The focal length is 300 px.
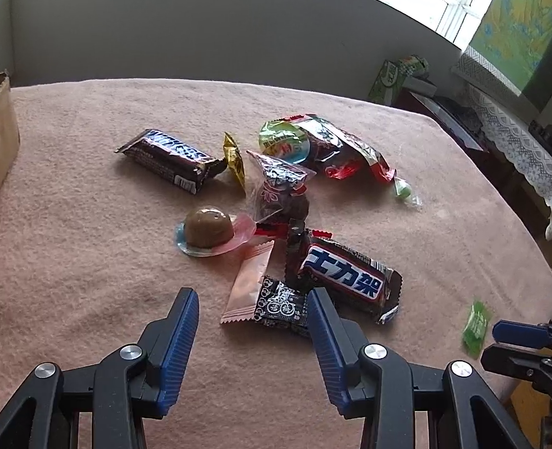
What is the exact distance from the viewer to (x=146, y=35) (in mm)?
555

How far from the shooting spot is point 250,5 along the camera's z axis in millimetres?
591

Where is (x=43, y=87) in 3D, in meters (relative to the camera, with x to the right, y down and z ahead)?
(-0.247, -0.148, 0.224)

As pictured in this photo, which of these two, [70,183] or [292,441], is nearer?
[292,441]

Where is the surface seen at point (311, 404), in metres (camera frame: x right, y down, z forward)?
(0.018, 0.086, 0.124)

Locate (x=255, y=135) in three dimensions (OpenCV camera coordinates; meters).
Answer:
(-0.018, -0.080, 0.263)

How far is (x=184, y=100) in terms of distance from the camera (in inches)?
10.64

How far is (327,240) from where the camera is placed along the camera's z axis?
17.1 centimetres

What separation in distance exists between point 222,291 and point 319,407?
7.8 cm

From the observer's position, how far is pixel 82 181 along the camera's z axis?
0.169m

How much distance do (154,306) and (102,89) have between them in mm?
244

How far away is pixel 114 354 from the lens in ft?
0.236

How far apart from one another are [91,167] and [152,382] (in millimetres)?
170

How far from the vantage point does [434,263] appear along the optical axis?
0.221 meters

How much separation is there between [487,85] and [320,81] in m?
0.944

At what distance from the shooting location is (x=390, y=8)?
697 millimetres

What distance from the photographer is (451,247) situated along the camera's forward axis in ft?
0.791

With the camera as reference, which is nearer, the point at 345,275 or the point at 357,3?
the point at 345,275

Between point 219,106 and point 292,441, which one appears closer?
point 292,441

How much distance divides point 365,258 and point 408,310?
2.03 inches

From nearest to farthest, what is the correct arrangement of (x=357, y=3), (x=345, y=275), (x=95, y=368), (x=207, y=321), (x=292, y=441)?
1. (x=95, y=368)
2. (x=292, y=441)
3. (x=207, y=321)
4. (x=345, y=275)
5. (x=357, y=3)

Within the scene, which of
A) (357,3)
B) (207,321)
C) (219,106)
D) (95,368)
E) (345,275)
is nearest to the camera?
(95,368)

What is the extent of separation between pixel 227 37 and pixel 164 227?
26.33 inches
